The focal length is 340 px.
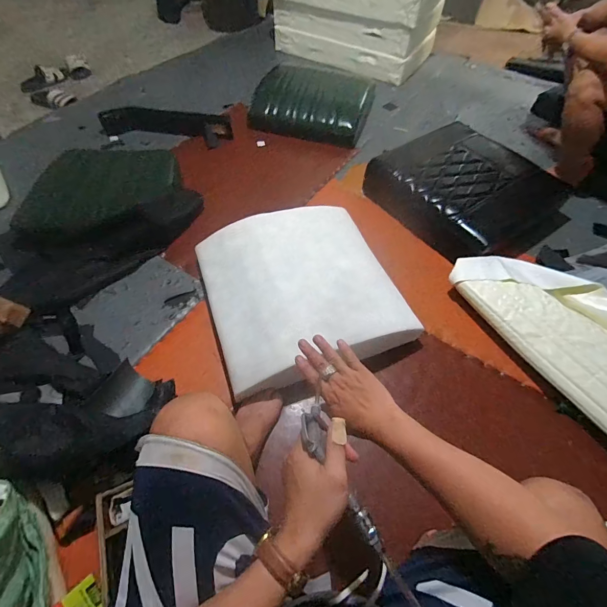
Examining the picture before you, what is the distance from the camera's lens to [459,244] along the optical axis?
1077 millimetres

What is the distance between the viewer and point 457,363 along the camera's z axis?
3.055ft

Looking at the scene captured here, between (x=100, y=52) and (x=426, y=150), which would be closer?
(x=426, y=150)

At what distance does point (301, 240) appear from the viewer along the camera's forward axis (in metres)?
0.96

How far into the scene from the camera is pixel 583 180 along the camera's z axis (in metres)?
1.22

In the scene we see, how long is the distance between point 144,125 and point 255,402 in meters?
1.42

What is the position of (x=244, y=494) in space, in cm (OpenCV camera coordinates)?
(-6.5, 21.3, 37.8)

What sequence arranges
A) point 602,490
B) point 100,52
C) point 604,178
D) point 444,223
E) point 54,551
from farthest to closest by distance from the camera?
point 100,52 → point 604,178 → point 444,223 → point 602,490 → point 54,551

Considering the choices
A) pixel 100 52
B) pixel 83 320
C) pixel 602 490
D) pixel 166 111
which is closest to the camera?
pixel 602 490

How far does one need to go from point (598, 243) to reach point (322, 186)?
1007 mm

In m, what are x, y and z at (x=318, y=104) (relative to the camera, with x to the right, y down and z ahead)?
(0.063, -0.868, 1.478)

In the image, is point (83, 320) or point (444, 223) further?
point (444, 223)

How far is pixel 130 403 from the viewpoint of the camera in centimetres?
81.6

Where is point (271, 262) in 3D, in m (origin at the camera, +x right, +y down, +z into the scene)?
(-0.088, -0.112, 0.933)

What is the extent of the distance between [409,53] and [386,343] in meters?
1.63

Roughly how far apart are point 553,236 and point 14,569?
1.67m

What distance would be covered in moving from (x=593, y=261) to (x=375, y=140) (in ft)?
3.15

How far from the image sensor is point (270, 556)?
1.113 ft

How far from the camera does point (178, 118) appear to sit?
1.58 m

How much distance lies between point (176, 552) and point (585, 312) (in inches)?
45.13

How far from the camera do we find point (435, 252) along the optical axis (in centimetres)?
110.0

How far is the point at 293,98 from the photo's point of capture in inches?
58.31

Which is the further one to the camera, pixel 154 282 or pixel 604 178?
pixel 604 178
